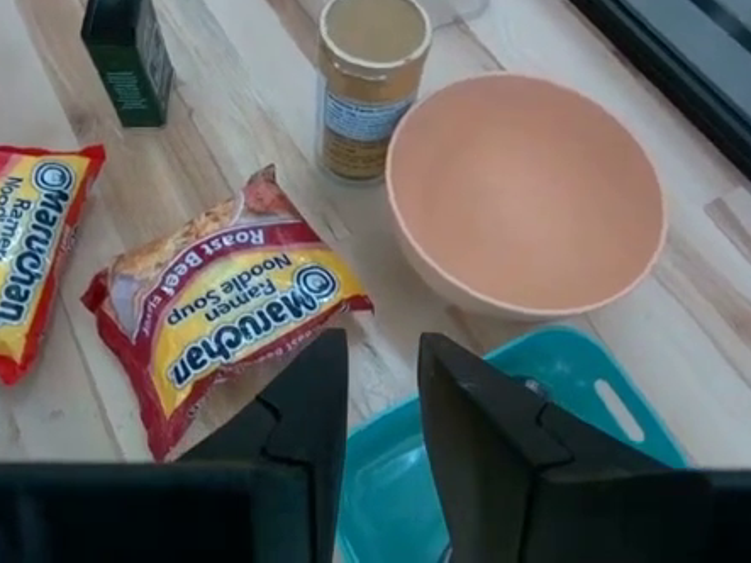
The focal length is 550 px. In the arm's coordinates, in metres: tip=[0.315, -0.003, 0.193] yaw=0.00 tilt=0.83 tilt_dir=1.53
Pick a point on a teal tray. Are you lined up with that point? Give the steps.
Teal tray: at (392, 529)
Where the gripper would land if lowered straight down: (339, 470)
Gap right in the picture ≈ 0.026 m
Gap up in the picture ≈ -0.029 m
Picture right, in the arm's axes = (cos(yaw), sin(yaw)) = (cos(0.00), sin(0.00)) = (1.000, 0.000)
Picture up, in the arm's axes = (-sin(yaw), cos(yaw)) = (0.000, 1.000)
Move = gap right · picture right + gap up · picture up = 0.026 · (1.000, 0.000) + (-0.029) · (0.000, 1.000) = (0.026, -0.029) m
Target = tip + move = (0.315, -0.003) + (0.026, -0.029) = (0.341, -0.032) m
Distance to move = √(0.026² + (-0.029)²) = 0.039 m
Lined up (within 0.02 m)? 0.039 ≥ 0.02, so no
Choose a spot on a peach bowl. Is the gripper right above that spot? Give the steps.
Peach bowl: at (528, 199)
Where the gripper would land if lowered straight down: (339, 470)
Gap right in the picture ≈ 0.119 m
Gap up in the picture ≈ 0.160 m
Picture right, in the arm's axes = (cos(yaw), sin(yaw)) = (cos(0.00), sin(0.00)) = (1.000, 0.000)
Picture up, in the arm's axes = (-sin(yaw), cos(yaw)) = (0.000, 1.000)
Move = gap right · picture right + gap up · picture up = 0.119 · (1.000, 0.000) + 0.160 · (0.000, 1.000) = (0.119, 0.160) m
Target = tip + move = (0.315, -0.003) + (0.119, 0.160) = (0.434, 0.157) m
Distance to move = √(0.119² + 0.160²) = 0.199 m
Lined up (within 0.02 m)? 0.199 ≥ 0.02, so no
